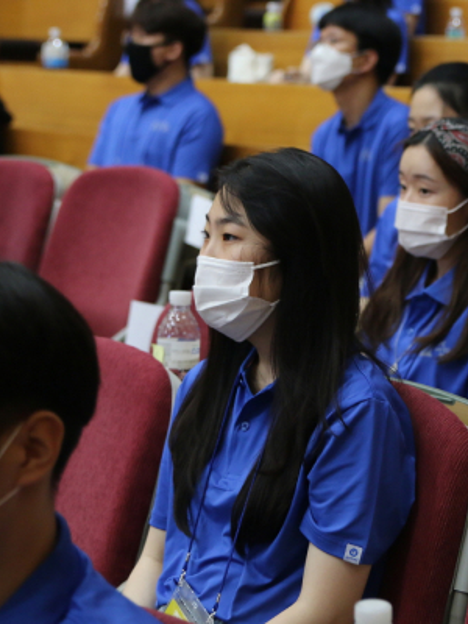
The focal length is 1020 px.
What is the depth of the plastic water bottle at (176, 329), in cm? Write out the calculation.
Endpoints: (185, 290), (179, 378)
True size: about 19.2 cm
Size in pixels = sqrt((185 - 179)^2 + (378 - 290)^2) = 88 px
Depth = focal length * true size / size in pixels = 1020 * 19.2 / 88 = 222.5 cm
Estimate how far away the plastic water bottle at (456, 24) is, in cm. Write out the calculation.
Endpoints: (455, 6), (455, 39)
True size: about 19.0 cm
Size in pixels = 39 - 6 = 33 px
Depth = focal length * true size / size in pixels = 1020 * 19.0 / 33 = 587.3 cm
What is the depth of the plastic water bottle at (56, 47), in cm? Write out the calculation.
Endpoints: (55, 26), (55, 68)
True size: about 24.6 cm
Size in pixels = 68 - 26 = 42 px
Depth = focal length * true size / size in pixels = 1020 * 24.6 / 42 = 597.4 cm
